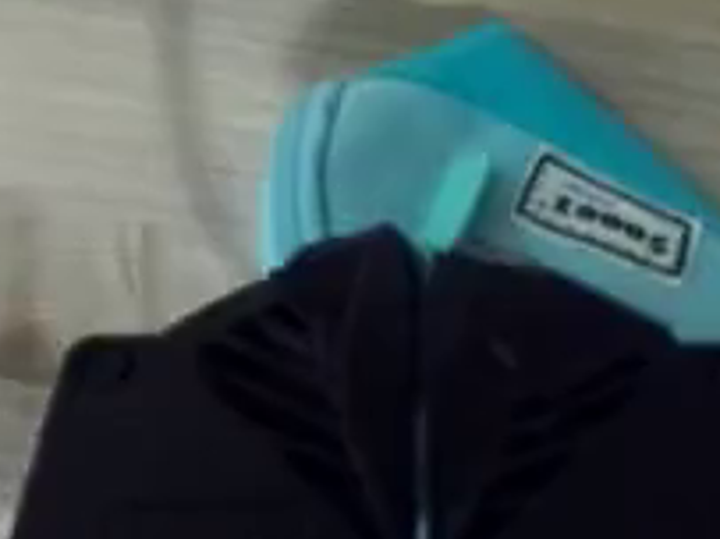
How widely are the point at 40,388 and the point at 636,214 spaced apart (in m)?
0.15

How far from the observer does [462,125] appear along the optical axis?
0.24m

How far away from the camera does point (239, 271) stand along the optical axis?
0.30 metres

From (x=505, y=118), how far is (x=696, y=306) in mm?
50

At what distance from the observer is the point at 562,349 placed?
17.3 centimetres

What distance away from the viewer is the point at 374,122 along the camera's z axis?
0.776ft

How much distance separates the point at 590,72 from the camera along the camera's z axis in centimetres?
27.1

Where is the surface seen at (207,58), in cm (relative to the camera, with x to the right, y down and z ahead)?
(-3.3, -4.6, 28.3)

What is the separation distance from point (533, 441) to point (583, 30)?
0.433 ft

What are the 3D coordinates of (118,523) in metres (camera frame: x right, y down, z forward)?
(-0.026, 0.027, 0.143)

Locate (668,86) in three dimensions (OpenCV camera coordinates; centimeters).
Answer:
(6.5, -3.9, 27.0)

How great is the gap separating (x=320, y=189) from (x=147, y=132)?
0.239 ft

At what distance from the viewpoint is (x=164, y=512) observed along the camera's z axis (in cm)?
14.4

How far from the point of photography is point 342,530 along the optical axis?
141 mm

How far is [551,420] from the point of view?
0.16m

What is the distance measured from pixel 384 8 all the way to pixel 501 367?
0.12 metres

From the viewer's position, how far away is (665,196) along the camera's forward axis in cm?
24.7
